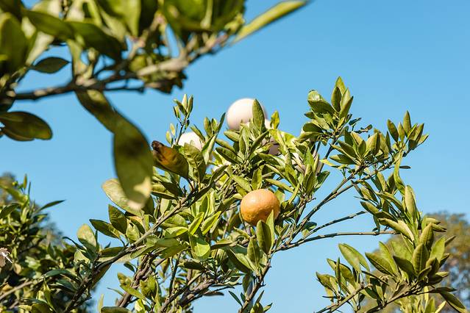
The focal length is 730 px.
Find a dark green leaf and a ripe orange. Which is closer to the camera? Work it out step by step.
Dark green leaf: pixel (96, 39), depth ≈ 64.9 cm
Ripe orange: pixel (259, 206), depth ≈ 113.2 cm
Depths: 64.9 < 113.2
Closer: dark green leaf
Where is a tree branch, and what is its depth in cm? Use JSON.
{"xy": [334, 235], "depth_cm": 123.0}
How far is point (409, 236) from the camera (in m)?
1.087
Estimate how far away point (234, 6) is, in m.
0.640
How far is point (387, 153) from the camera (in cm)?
129.4
